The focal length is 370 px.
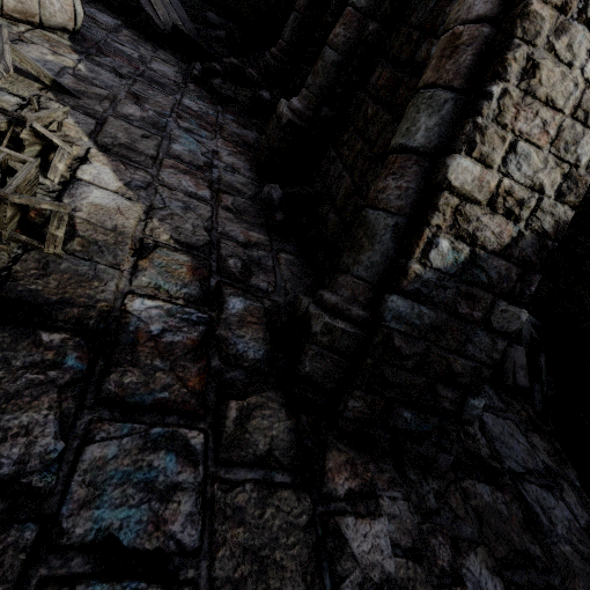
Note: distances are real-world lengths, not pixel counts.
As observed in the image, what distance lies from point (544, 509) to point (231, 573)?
4035 millimetres

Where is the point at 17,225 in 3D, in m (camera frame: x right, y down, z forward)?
(-2.65, -0.67, 3.32)

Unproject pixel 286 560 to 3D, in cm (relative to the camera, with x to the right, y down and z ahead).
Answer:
(-7, 186, 260)

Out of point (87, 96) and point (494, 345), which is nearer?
point (494, 345)

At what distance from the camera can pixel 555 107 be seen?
11.2 ft

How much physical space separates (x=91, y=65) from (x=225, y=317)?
20.8ft

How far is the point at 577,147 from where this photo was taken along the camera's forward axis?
3.51m

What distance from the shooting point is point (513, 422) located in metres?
5.61

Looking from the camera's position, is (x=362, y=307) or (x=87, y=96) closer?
(x=362, y=307)

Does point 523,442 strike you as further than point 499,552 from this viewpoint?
Yes

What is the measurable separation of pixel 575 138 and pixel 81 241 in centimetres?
474

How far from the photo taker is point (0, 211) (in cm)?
302

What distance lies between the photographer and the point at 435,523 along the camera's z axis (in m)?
3.52

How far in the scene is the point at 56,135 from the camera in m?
4.11

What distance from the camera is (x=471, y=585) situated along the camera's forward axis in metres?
3.27

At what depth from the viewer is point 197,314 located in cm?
377

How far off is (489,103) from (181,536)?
4089 millimetres

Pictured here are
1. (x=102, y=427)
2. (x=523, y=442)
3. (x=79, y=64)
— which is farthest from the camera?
(x=79, y=64)

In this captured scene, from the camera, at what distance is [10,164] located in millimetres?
3696

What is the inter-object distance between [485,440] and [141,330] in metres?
4.41

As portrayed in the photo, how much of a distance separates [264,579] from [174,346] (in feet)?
6.23

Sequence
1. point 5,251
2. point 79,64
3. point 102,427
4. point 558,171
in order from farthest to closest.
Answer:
point 79,64, point 558,171, point 5,251, point 102,427

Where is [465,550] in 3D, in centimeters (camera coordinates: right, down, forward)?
(153, 232, 350)
